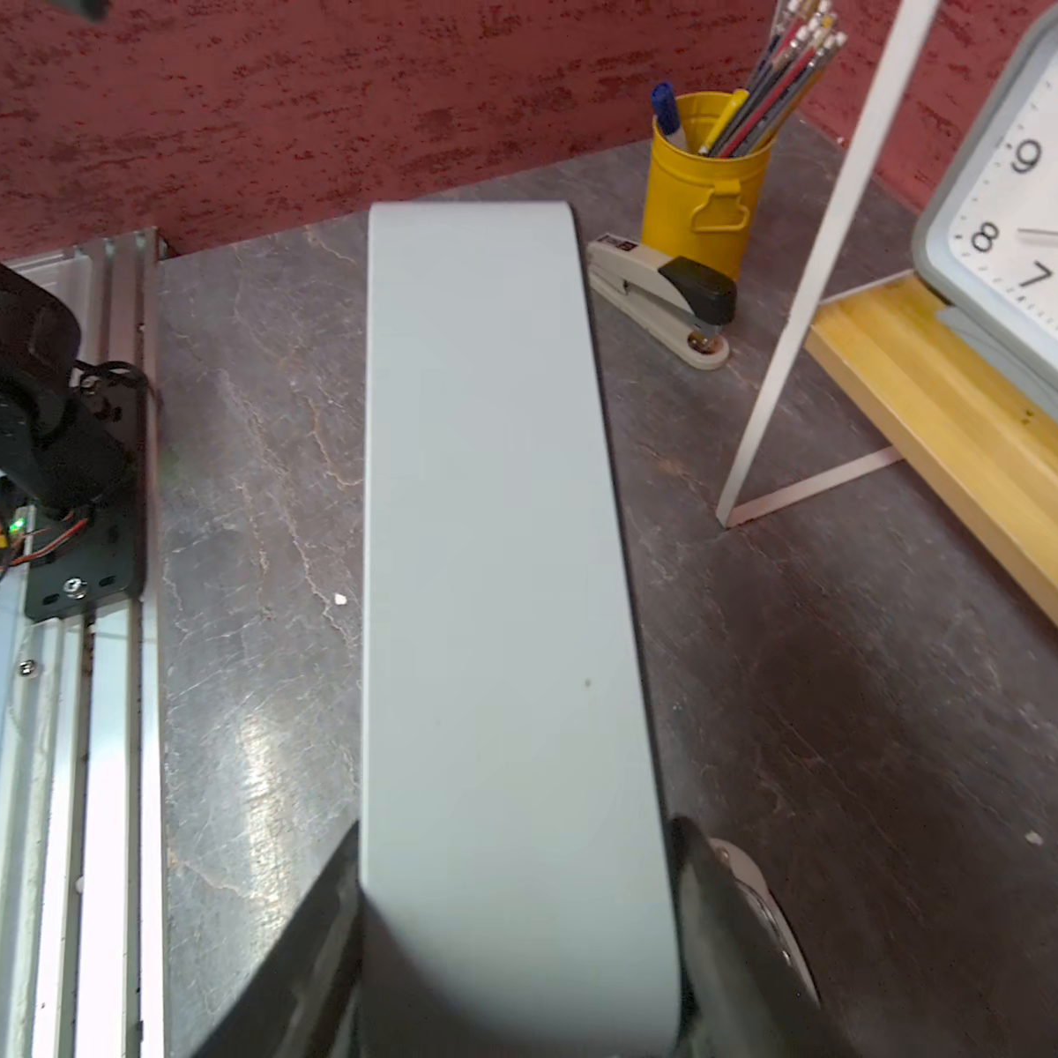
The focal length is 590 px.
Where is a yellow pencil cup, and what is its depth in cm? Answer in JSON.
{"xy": [699, 204], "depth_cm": 45.0}
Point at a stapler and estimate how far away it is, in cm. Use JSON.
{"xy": [675, 295], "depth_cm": 46.2}
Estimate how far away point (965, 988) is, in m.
0.272
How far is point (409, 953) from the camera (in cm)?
7.3
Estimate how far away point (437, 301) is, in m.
0.107
